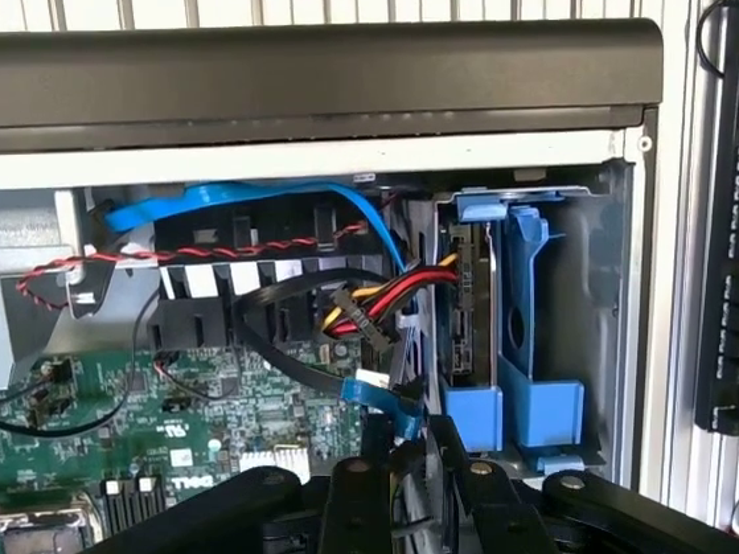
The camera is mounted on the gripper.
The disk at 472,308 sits 8 inches from the camera.
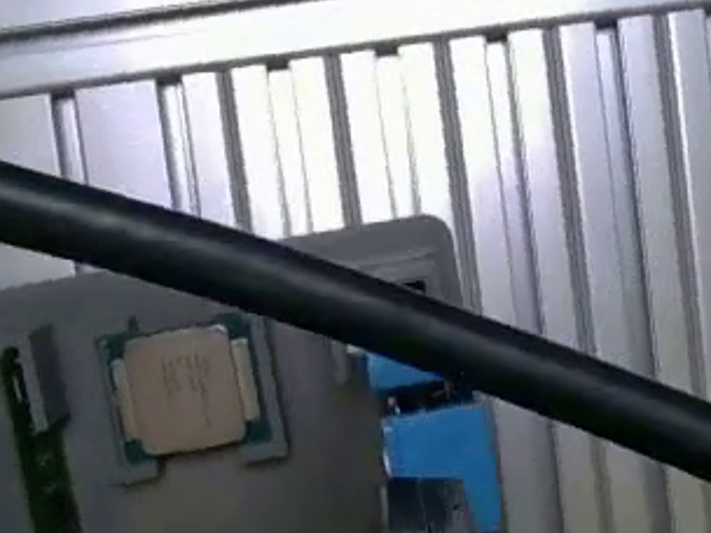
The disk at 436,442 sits 7 inches from the camera.
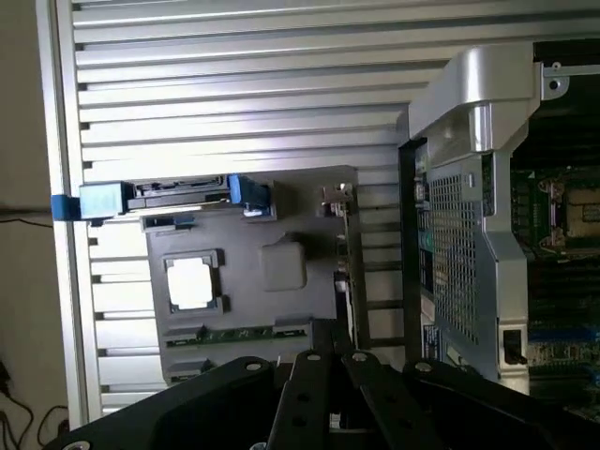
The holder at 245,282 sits 15 inches from the camera.
